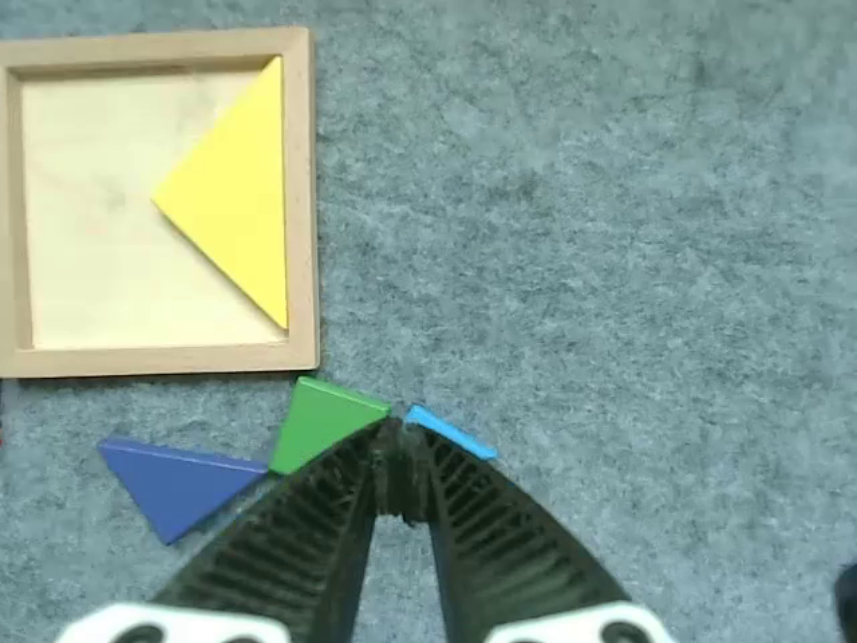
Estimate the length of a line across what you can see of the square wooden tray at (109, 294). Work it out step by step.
Actual size ≈ 12.0 cm
Edges: (153, 34), (160, 372)
Size in pixels = √((160 - 153)² + (372 - 34)²) = 338 px
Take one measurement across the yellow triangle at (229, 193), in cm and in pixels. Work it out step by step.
Actual size ≈ 4.6 cm
Edges: (154, 195), (283, 192)
Size in pixels = √((283 - 154)² + (195 - 192)²) = 129 px
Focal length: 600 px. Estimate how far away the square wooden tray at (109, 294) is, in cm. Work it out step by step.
Depth = focal length · actual size / size in pixels = 600 · 12.0 / 338 = 21.3 cm
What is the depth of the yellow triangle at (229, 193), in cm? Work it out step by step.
Depth = focal length · actual size / size in pixels = 600 · 4.6 / 129 = 21.4 cm
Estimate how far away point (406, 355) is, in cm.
22.1
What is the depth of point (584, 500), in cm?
21.9
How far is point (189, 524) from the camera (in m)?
0.220
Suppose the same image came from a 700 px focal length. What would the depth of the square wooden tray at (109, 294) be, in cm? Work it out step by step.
Depth = focal length · actual size / size in pixels = 700 · 12.0 / 338 = 24.9 cm
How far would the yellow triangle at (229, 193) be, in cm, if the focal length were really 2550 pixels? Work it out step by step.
Depth = focal length · actual size / size in pixels = 2550 · 4.6 / 129 = 90.9 cm
